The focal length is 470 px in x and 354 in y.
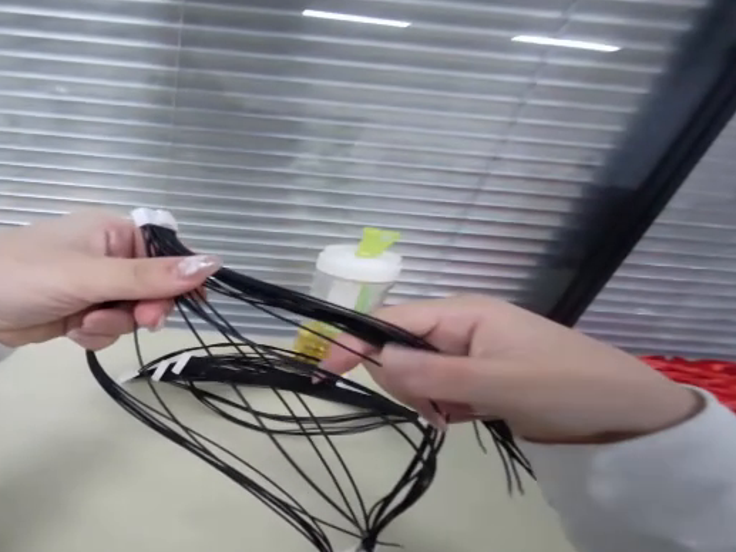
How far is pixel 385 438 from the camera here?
1.432ft

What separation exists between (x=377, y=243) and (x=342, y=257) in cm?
4.0

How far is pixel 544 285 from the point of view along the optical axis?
740 millimetres

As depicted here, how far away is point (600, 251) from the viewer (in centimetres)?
70.6

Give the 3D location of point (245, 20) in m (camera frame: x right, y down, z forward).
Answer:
(-0.121, -0.328, 0.490)

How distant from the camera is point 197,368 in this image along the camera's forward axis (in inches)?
17.10

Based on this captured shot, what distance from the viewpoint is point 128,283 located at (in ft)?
0.493

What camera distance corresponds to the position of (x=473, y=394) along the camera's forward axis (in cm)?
17.3

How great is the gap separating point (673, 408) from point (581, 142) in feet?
1.759

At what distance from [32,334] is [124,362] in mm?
314

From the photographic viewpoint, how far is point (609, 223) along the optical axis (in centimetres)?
69.3

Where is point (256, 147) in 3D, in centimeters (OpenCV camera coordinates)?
(-12.3, -18.9, 53.7)

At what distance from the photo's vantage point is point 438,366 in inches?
6.69

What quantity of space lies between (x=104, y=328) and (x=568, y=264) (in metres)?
0.652

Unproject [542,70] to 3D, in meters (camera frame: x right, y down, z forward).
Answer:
(0.153, -0.267, 0.609)

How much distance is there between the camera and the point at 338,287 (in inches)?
21.14
